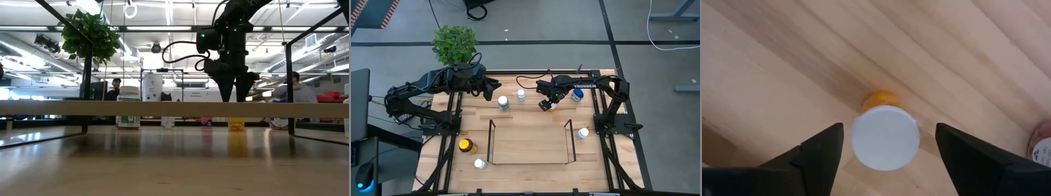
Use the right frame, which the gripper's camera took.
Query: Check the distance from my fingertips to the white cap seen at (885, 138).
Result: 1.2 cm
